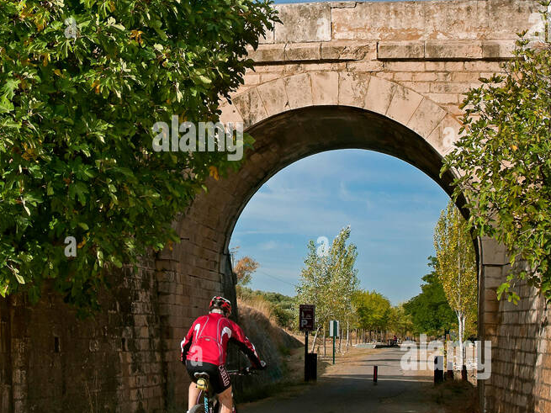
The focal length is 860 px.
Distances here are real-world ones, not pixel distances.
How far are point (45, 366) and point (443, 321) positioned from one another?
4397cm

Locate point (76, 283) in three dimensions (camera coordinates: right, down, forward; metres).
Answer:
(-2.36, 0.92, 10.11)

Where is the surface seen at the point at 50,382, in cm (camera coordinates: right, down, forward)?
(-340, 267, 1296)

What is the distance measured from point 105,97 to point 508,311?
860cm

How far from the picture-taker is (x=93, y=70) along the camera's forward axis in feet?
29.0

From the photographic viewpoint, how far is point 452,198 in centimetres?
1262

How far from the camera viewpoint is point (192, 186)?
10.3 m

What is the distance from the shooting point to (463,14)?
53.5 feet

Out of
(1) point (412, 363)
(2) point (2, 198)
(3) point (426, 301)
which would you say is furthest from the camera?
(3) point (426, 301)

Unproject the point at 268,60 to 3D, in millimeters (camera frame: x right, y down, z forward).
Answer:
(-134, -2827, 16675)

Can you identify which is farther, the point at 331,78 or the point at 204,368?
the point at 331,78

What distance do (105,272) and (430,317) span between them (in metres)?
44.8

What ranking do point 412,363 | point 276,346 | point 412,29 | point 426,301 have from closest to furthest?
point 412,29, point 276,346, point 412,363, point 426,301

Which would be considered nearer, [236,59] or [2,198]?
[2,198]

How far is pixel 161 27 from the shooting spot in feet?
31.6

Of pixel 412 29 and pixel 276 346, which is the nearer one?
pixel 412 29

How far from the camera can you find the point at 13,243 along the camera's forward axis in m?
9.11

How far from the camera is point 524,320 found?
44.7 feet

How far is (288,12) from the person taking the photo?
16648 mm

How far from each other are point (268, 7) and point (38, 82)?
366 centimetres

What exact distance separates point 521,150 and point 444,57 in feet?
16.7

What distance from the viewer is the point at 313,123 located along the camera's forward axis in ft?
59.1

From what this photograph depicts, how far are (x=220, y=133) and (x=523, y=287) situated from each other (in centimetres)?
605
